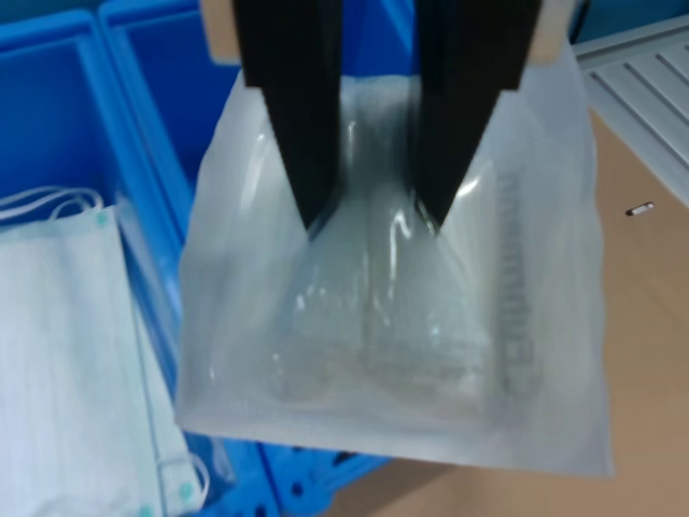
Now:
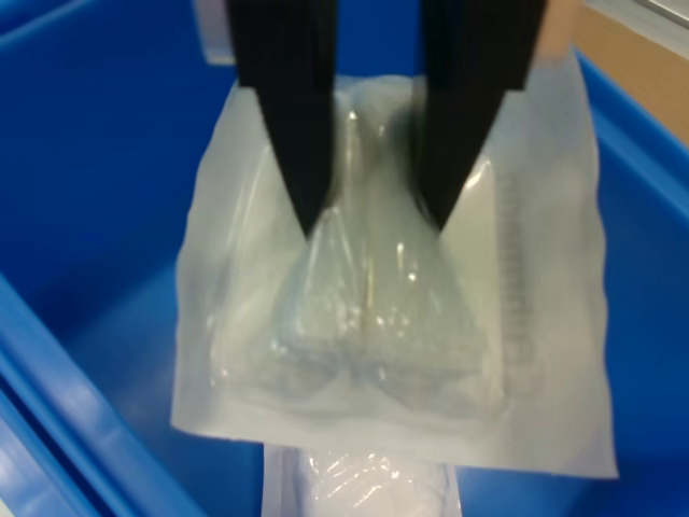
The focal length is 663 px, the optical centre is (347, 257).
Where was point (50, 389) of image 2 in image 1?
[162, 165]
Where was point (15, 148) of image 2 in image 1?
[171, 70]
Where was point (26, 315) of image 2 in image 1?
[160, 136]
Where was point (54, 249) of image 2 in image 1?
[169, 134]
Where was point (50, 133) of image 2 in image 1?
[189, 68]
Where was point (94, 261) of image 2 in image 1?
[187, 151]
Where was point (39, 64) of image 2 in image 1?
[196, 32]
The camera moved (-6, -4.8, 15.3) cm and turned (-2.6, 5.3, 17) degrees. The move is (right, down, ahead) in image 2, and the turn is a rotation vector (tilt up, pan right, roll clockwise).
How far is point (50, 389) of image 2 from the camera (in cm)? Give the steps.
Same point in image 1: (162, 165)
Lens distortion: small
With the camera's turn undone = (162, 165) rotated by (2.6, -5.3, -17) degrees = (69, 201)
Parallax in y = 201 - 389 = -188 px
Pixels from centre = 201 - 257 = -56 px
Depth = (focal length · move down - pixels from centre · move ahead) / parallax = (663 · (-4.8) - (-56) · 15.3) / (-188) = (-3182.4 - (-856.8)) / (-188) = -2325.6 / (-188) = 12.4 cm
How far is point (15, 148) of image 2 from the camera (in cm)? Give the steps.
Same point in image 1: (171, 70)
Lens distortion: small
With the camera's turn undone = (171, 70) rotated by (2.6, -5.3, -17) degrees = (47, 103)
Parallax in y = 103 - 148 = -45 px
Pixels from centre = 103 - 257 = -154 px
Depth = (focal length · move down - pixels from centre · move ahead) / parallax = (663 · (-4.8) - (-154) · 15.3) / (-45) = (-3182.4 - (-2356.2)) / (-45) = -826.2 / (-45) = 18.4 cm
